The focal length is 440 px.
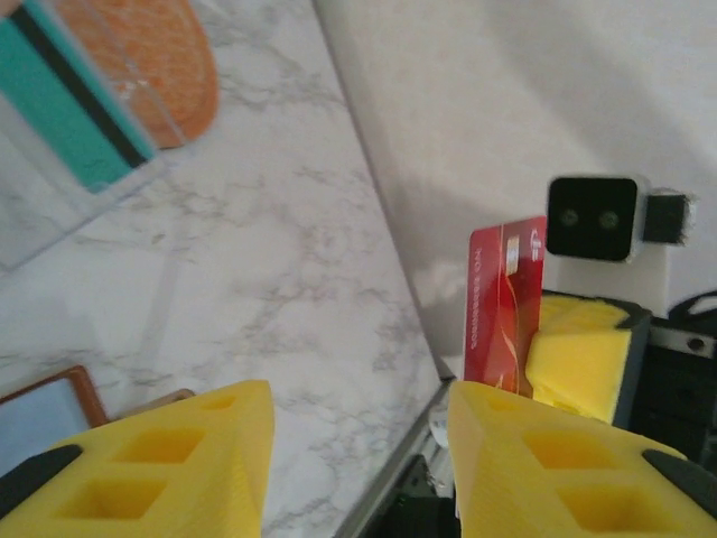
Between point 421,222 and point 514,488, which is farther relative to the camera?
point 421,222

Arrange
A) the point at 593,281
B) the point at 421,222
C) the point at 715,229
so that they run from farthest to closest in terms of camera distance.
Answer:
the point at 421,222
the point at 715,229
the point at 593,281

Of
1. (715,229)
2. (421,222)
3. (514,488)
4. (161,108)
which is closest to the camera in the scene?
(514,488)

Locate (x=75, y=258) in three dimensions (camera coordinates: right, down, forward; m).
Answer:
(-0.186, -0.006, 0.287)

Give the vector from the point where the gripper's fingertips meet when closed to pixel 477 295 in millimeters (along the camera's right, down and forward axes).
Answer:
(31, -22, 23)

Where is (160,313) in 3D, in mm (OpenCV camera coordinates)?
(-148, 35, 328)

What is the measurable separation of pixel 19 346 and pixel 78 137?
124 millimetres

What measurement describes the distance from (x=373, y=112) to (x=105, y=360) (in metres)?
0.578

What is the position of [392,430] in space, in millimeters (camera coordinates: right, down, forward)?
(45, 207, 553)

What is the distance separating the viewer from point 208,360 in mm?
353

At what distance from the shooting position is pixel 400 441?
22.14 inches

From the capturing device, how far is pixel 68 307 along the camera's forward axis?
0.275m

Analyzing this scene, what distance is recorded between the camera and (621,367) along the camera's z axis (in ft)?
0.497

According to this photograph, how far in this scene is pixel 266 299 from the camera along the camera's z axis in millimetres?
427

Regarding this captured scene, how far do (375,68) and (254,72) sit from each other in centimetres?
26.7

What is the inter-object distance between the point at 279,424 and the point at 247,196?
223 millimetres

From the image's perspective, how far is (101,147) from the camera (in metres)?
0.240

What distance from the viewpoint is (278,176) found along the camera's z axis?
496 mm

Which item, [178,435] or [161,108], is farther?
[161,108]

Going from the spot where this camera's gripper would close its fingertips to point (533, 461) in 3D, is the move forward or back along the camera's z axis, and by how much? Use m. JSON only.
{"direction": "back", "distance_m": 0.033}

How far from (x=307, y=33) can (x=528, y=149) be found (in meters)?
0.369

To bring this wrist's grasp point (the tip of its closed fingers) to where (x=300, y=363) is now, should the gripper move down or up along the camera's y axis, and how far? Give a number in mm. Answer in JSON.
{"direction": "down", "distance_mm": 68}

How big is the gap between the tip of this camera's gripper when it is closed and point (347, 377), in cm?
42.0

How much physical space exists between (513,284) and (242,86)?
443 mm

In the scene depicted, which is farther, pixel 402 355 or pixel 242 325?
pixel 402 355

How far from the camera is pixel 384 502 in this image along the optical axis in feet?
1.601

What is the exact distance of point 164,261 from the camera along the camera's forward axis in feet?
1.122
